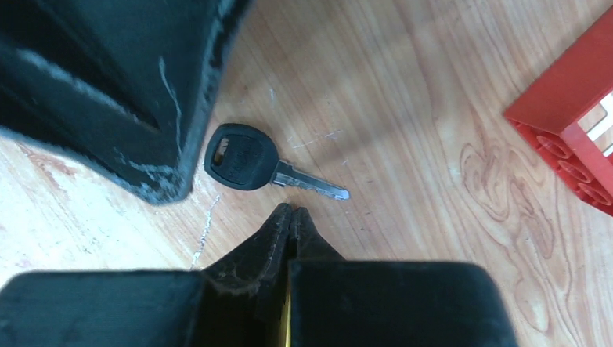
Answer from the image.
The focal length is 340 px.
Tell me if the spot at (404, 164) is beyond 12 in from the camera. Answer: No.
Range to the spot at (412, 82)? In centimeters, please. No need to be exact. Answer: 13 cm.
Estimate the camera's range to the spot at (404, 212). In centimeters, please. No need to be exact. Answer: 16 cm.
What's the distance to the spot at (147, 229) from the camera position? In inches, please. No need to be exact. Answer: 6 in.
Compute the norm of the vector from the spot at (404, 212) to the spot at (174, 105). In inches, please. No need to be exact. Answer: 5 in.
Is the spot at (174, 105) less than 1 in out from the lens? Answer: No.
